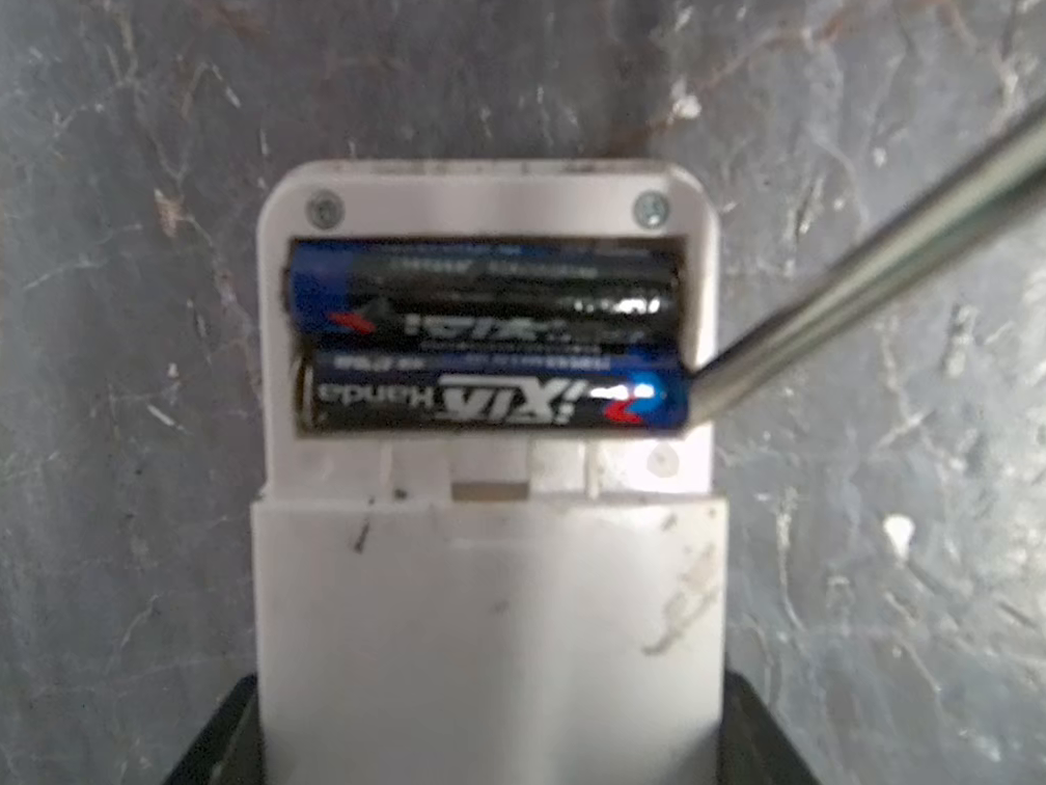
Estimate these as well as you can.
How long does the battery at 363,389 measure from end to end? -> The estimated length of the battery at 363,389 is 0.044 metres.
